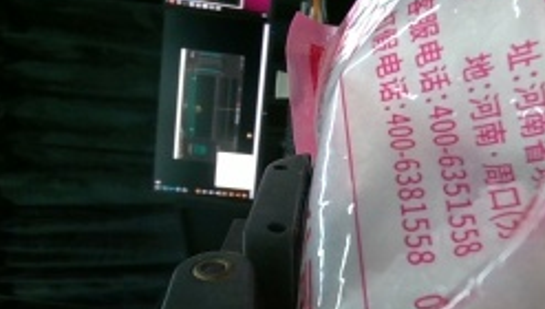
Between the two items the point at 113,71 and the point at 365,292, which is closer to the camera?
the point at 365,292

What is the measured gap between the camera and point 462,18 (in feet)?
0.261

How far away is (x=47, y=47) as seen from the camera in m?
2.090

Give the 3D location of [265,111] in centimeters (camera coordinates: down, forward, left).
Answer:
(-15.7, 182.8, 1.6)

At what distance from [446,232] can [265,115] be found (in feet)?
5.794

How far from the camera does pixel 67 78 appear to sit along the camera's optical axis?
209.7cm

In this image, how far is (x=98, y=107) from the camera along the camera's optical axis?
2.098 meters

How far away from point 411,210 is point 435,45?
0.029 meters

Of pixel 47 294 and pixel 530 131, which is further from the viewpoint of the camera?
pixel 47 294

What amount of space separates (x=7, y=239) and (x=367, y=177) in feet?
7.958

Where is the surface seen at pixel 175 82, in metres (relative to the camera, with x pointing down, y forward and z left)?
(-0.265, 1.906, 0.353)

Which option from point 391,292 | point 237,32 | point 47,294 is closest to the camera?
point 391,292

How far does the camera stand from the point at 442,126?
0.077 m

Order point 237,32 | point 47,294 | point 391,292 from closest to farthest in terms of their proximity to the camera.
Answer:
point 391,292, point 237,32, point 47,294

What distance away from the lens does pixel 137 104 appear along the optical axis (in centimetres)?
207.4

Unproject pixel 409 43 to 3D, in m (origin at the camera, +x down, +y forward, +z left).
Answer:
(-0.019, 0.083, -0.024)

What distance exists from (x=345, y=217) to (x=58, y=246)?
7.630 ft

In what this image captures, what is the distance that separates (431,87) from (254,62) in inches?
71.11

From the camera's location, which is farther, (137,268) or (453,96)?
(137,268)

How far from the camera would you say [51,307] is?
2.213 meters

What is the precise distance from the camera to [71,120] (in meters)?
2.116

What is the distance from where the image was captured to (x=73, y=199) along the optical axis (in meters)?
2.152

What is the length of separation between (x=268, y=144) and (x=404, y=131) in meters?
1.766
